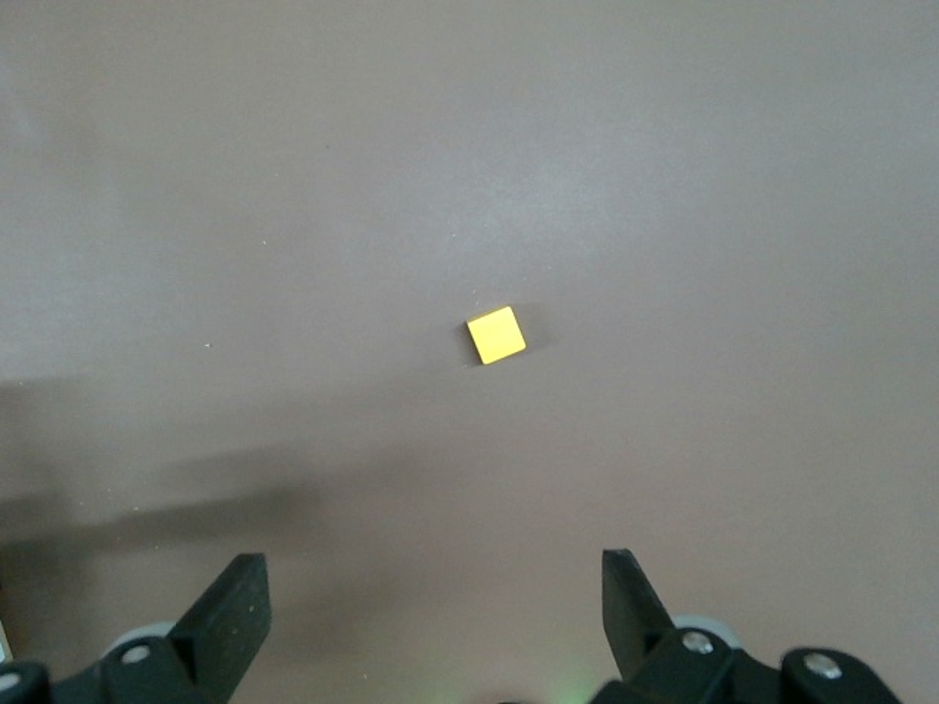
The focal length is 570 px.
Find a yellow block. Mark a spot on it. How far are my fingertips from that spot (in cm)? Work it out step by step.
Where the fingertips would meet: at (435, 561), depth ~ 16.4 cm
Yellow block: at (496, 336), depth ~ 65.6 cm
Ahead = object depth - fingertip depth = 65.6 - 16.4 = 49.2 cm
Right of the fingertips ~ 3.8 cm
Down from the fingertips ~ -8.0 cm
Distance = sqrt(ahead**2 + right**2 + down**2) = sqrt(49.2**2 + 3.8**2 + (-8.0)**2) = 50.0 cm
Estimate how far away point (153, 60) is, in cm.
62.1
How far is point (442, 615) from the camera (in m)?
0.709
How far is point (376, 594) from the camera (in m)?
0.703
